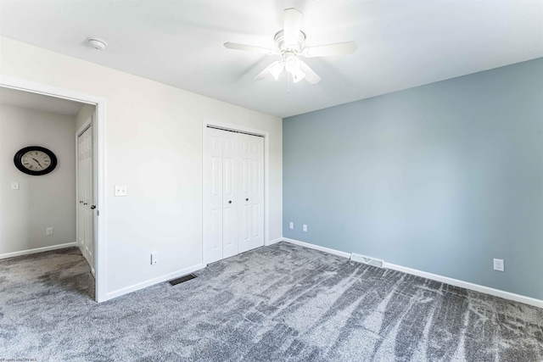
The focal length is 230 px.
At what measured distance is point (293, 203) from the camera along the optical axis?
4270mm

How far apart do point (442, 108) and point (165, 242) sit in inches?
145

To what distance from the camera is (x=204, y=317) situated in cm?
204

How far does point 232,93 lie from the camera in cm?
305

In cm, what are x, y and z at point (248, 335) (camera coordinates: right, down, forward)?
(-19, 123, 182)

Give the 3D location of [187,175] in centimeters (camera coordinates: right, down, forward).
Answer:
(-110, -8, 301)

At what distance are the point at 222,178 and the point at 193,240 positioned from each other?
38.6 inches

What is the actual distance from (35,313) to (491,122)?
483 cm

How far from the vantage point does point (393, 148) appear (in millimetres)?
3092

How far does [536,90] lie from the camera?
221 cm

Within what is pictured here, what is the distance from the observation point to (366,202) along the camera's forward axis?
335 centimetres

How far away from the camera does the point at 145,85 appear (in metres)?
2.60

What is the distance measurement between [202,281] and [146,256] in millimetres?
707

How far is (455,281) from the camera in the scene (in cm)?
262

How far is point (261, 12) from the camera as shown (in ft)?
5.07

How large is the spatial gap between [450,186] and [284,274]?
2238 millimetres

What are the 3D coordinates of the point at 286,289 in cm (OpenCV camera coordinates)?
(17, 121, 255)

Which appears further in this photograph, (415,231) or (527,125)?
(415,231)

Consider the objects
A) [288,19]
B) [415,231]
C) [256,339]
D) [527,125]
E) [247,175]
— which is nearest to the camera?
[288,19]

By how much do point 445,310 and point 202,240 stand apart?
282 centimetres

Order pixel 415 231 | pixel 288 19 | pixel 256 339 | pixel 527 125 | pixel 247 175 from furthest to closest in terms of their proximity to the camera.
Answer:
pixel 247 175 → pixel 415 231 → pixel 527 125 → pixel 256 339 → pixel 288 19

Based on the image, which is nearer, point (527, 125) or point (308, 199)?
point (527, 125)

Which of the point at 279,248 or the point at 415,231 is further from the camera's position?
the point at 279,248
